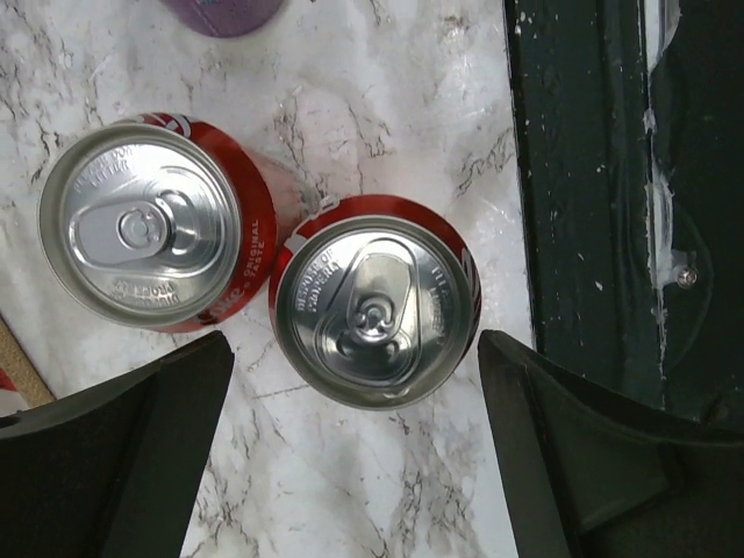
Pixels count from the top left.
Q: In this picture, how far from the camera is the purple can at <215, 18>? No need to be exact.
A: 21 centimetres.
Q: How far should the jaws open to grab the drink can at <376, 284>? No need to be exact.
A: 6 centimetres.
